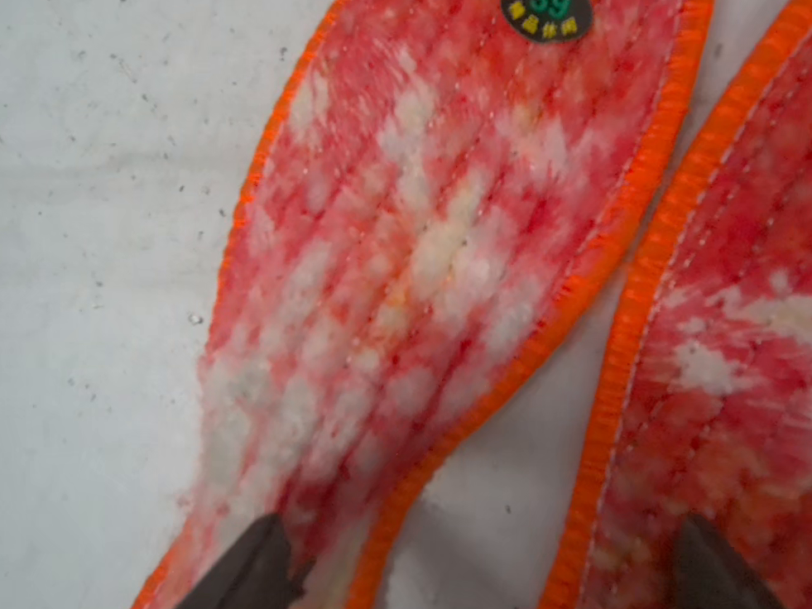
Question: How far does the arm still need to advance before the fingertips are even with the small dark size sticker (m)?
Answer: About 0.051 metres, forward only.

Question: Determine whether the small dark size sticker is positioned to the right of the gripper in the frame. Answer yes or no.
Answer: Yes.

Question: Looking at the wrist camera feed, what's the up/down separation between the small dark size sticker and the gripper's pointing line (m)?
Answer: About 0.076 metres up.

